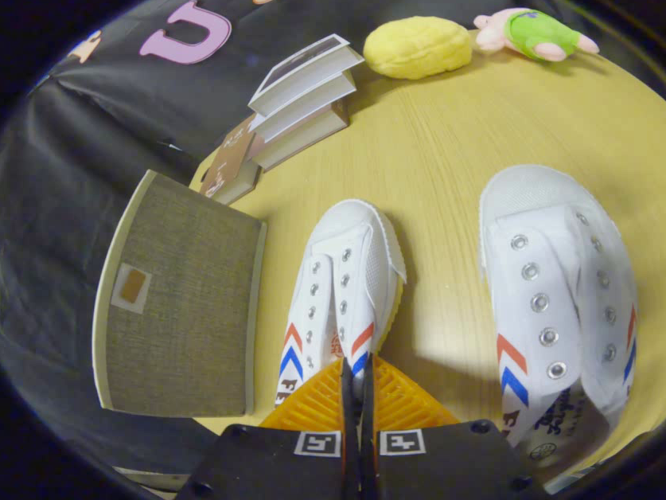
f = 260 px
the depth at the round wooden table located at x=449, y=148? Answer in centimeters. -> 21.8 cm
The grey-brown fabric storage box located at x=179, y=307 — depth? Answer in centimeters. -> 21.8 cm
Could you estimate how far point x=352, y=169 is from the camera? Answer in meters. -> 0.291 m
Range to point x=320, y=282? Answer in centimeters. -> 17.6 cm
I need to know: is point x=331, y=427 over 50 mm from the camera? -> Yes
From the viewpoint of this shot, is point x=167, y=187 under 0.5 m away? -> Yes
